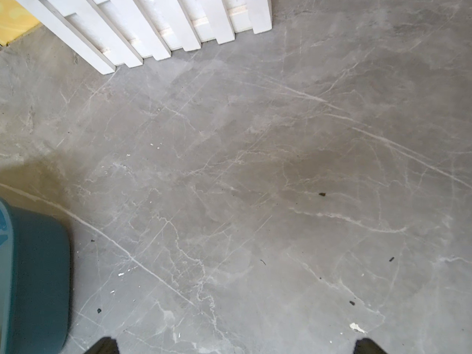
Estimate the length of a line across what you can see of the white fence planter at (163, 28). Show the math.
Physical size ≈ 21.1 cm
Endpoints: (48, 28), (270, 28)
Apparent size = 270 - 48 = 222 px
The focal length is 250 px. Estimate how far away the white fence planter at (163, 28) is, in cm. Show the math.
Depth = focal length · physical size / apparent size = 250 · 21.1 / 222 = 23.8 cm
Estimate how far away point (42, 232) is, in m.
0.231
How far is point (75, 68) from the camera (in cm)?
32.0
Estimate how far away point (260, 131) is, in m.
0.233
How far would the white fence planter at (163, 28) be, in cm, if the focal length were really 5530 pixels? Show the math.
Depth = focal length · physical size / apparent size = 5530 · 21.1 / 222 = 525.6 cm
